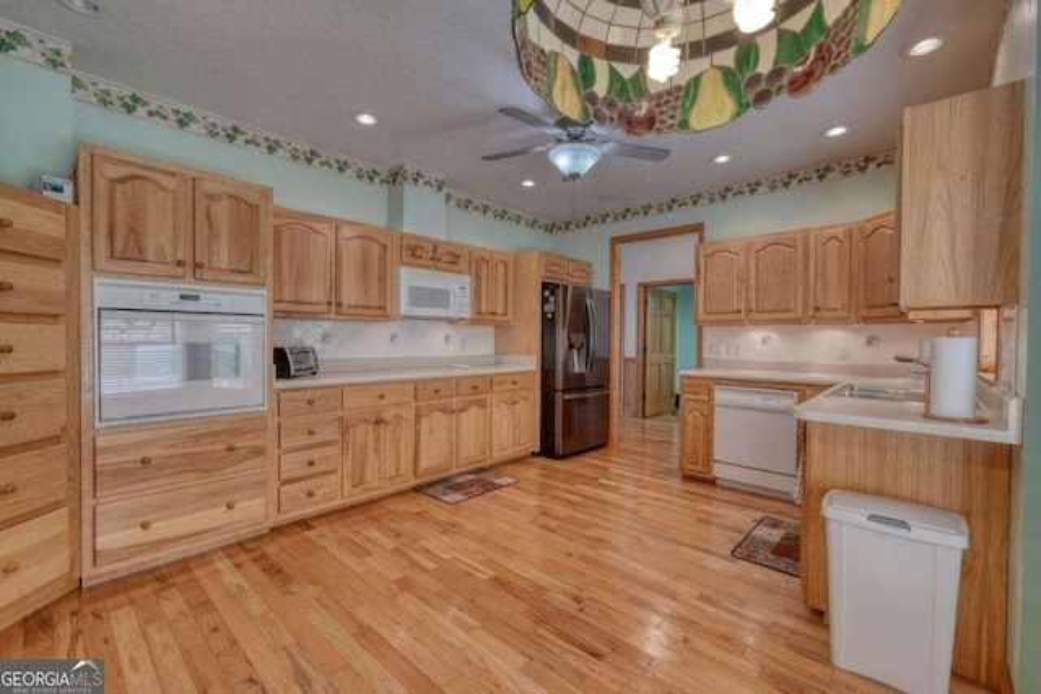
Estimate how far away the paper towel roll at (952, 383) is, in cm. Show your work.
Endpoints: (954, 336), (952, 419)
True span ≈ 29.5 cm
Span in the image = √((954 − 952)² + (419 − 336)²) = 83 px
Focal length ≈ 430 px
Distance from the camera = focal length × true span / span in the image = 430 × 29.5 / 83 = 152.8 cm
